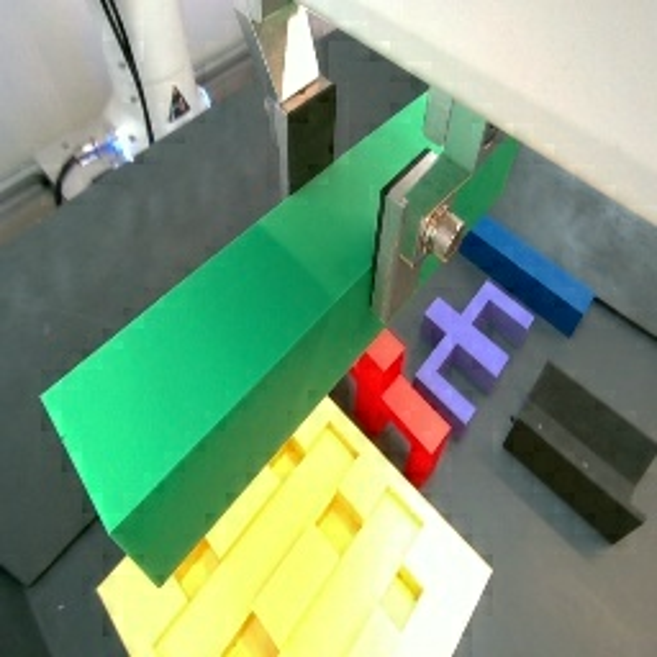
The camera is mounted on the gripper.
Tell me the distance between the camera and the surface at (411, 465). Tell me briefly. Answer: 40.2 cm.
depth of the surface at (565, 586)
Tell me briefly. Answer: I'd say 37.3 cm.
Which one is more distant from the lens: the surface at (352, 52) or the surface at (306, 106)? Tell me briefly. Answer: It would be the surface at (352, 52).
